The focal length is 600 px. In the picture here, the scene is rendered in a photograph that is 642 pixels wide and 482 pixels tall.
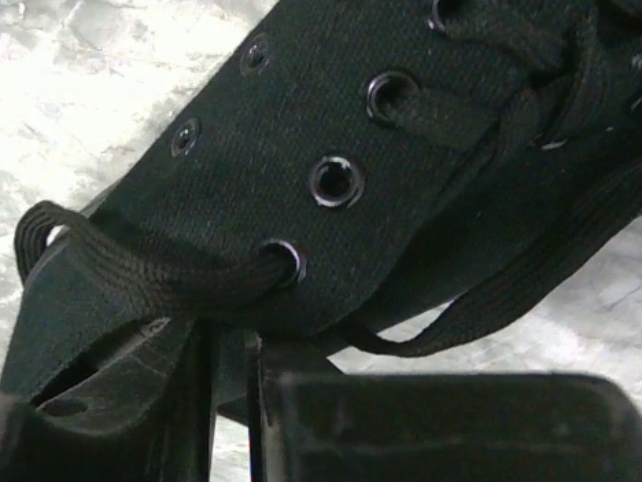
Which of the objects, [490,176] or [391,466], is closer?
[391,466]

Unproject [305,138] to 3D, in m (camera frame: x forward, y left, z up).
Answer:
(0.105, 0.003, 0.018)

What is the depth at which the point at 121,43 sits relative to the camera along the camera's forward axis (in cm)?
14.8

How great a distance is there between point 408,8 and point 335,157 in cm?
2.7

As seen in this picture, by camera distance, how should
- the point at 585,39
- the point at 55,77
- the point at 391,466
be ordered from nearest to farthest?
the point at 391,466, the point at 585,39, the point at 55,77

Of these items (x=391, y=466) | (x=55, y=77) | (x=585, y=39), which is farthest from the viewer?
(x=55, y=77)

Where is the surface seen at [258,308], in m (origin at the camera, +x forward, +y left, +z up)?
(0.112, 0.012, -0.013)

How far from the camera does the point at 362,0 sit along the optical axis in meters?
0.100

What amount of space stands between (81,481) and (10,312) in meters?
0.185

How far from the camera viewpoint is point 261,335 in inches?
4.33

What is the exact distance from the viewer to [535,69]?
0.332ft

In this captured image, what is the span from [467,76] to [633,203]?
0.042m

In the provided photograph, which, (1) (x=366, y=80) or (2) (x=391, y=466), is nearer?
(2) (x=391, y=466)

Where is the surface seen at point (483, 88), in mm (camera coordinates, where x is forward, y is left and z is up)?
(101, -27, 25)

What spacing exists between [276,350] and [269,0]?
0.085 metres

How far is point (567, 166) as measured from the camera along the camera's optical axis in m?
0.113

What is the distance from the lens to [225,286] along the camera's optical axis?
108 millimetres

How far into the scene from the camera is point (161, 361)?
93mm

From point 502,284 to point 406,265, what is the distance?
2.0 centimetres

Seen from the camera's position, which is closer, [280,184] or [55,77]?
[280,184]

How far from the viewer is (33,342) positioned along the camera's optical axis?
13.1 cm

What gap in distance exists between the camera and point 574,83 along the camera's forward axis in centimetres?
10.2

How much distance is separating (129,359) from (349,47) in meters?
0.064
